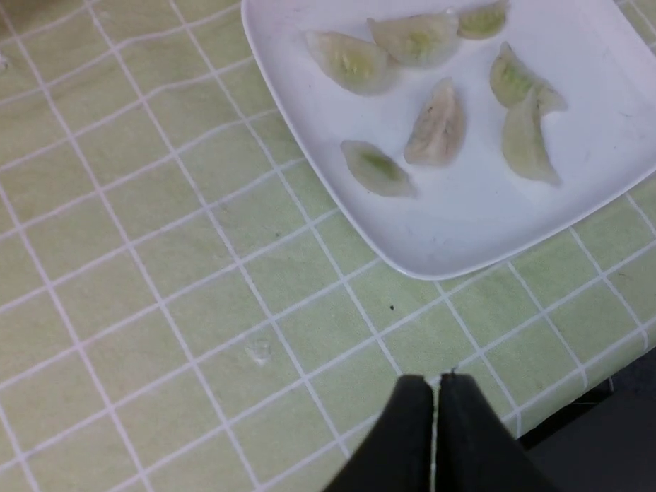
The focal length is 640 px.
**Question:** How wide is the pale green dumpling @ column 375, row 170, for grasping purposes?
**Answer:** 26 mm

